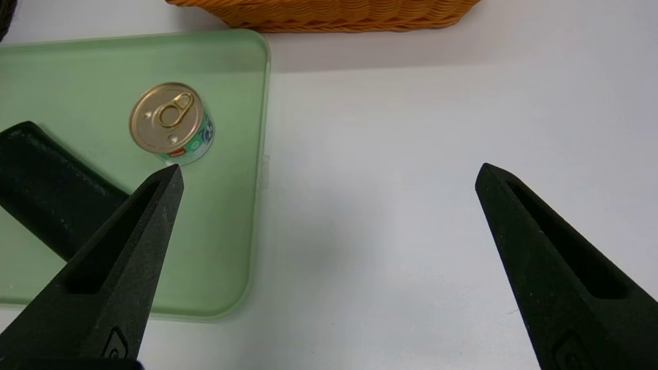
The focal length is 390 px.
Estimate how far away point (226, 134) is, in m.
0.350
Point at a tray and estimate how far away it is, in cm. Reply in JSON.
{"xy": [69, 85], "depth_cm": 39.6}
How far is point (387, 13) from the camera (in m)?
0.325
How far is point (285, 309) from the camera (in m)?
0.296
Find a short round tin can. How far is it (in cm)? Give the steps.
Pixel: (171, 127)
Endpoints: (138, 100), (210, 145)
Span in the image = sqrt((210 - 138)^2 + (145 - 100)^2) = 85 px
Actual span ≈ 7.2 cm
Distance from the camera = focal length * actual span / span in the image = 390 * 7.2 / 85 = 33.0 cm
